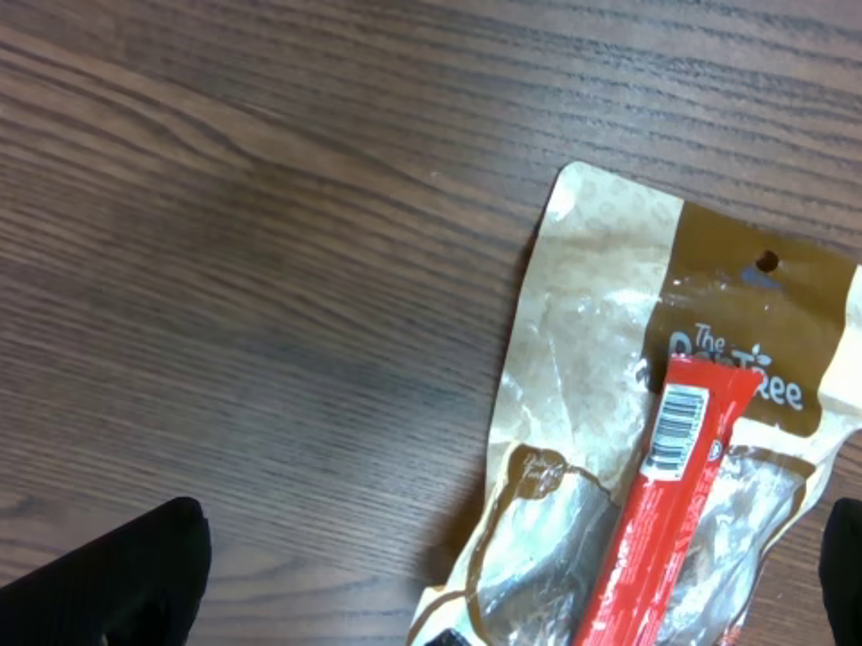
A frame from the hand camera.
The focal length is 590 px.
fingertip plane to the tan-and-brown plastic pouch seen at x=721, y=341 ... 10.4 centimetres
the red stick-shaped packet seen at x=676, y=485 L-R distance from jaws ... 5.8 centimetres to the right
fingertip approach offset of the red stick-shaped packet seen at x=676, y=485 ... 8.3 centimetres
the tan-and-brown plastic pouch seen at x=721, y=341 left/right of gripper ... right
